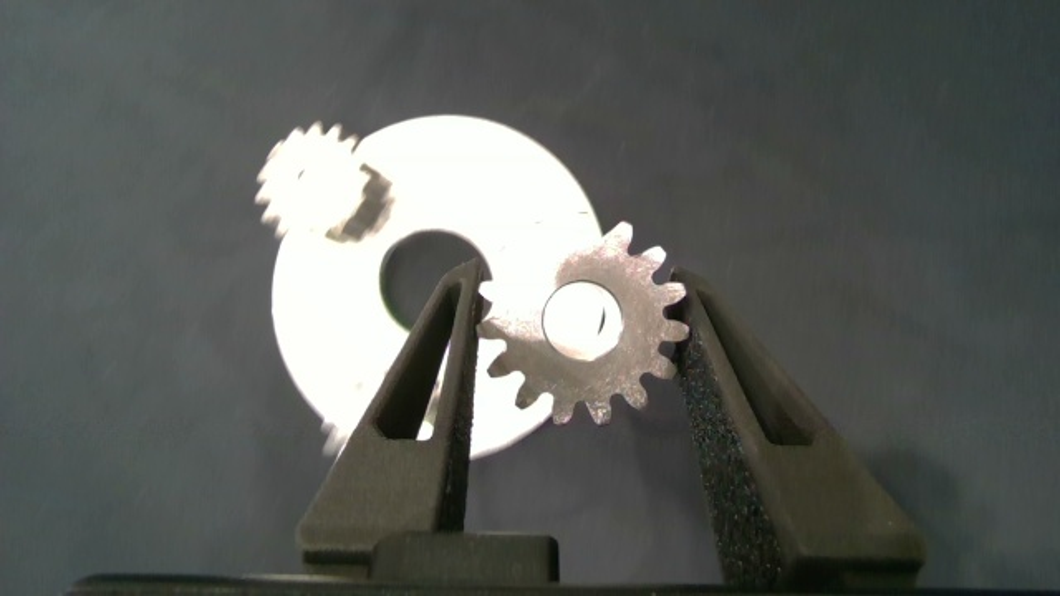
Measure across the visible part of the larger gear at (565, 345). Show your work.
Actual span ≈ 4.0 cm
Edges: (500, 375), (684, 292)
Apparent span = √((684 - 500)² + (375 - 292)²) = 202 px
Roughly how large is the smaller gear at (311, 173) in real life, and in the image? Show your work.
Actual span ≈ 4.0 cm
Edges: (310, 128), (313, 232)
Apparent span = √((313 - 310)² + (232 - 128)²) = 104 px
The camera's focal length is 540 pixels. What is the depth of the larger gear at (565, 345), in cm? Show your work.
Distance = focal length · actual span / apparent span = 540 · 4.0 / 202 = 10.7 cm
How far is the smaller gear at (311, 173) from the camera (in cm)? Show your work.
Distance = focal length · actual span / apparent span = 540 · 4.0 / 104 = 20.8 cm
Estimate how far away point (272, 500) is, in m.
0.232
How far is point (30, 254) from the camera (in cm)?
25.2
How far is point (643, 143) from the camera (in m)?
0.231
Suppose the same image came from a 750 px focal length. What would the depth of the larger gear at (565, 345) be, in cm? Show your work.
Distance = focal length · actual span / apparent span = 750 · 4.0 / 202 = 14.9 cm
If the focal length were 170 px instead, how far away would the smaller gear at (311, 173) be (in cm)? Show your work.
Distance = focal length · actual span / apparent span = 170 · 4.0 / 104 = 6.5 cm
